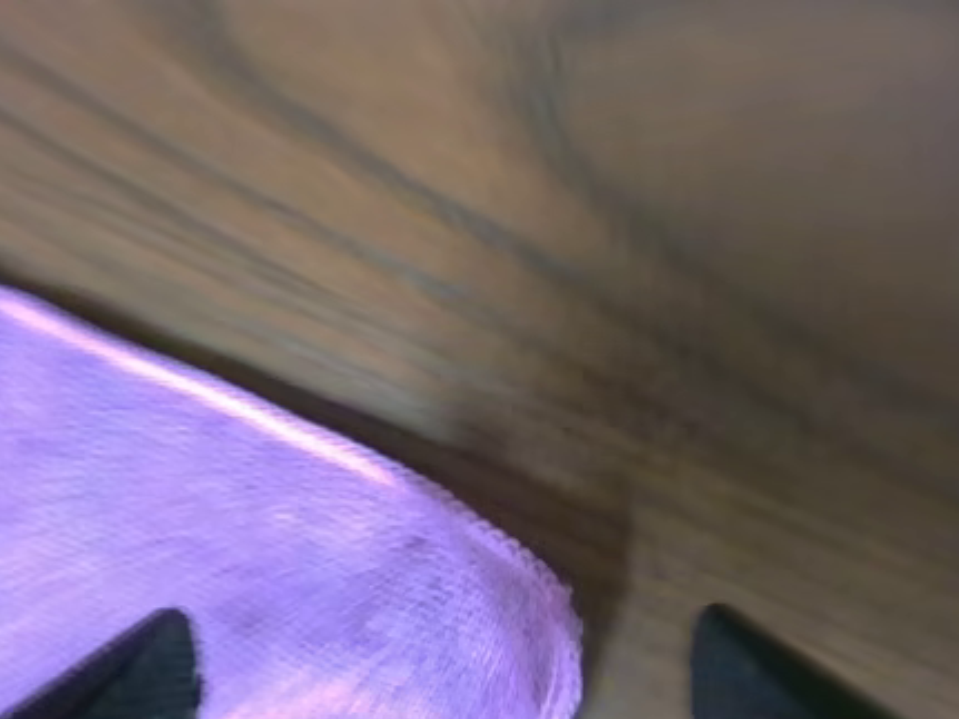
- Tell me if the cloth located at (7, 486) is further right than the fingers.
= No.
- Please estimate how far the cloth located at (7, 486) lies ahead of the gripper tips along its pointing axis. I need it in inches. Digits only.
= 2.5
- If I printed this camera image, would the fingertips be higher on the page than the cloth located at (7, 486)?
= No.
